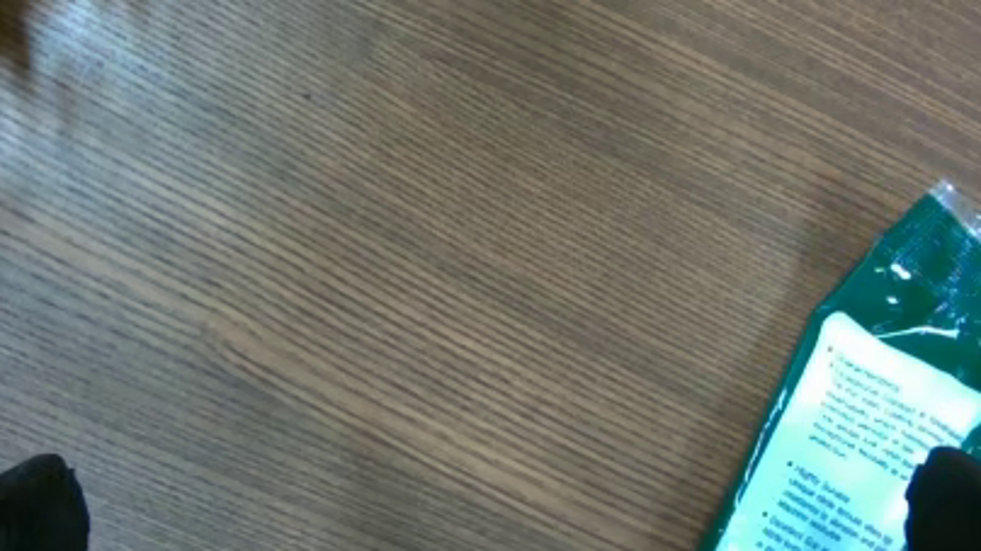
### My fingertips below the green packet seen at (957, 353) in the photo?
yes

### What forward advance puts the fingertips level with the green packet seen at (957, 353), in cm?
11.5 centimetres

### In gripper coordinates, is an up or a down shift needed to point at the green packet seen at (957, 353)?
down

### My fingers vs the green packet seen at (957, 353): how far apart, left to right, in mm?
right: 133 millimetres

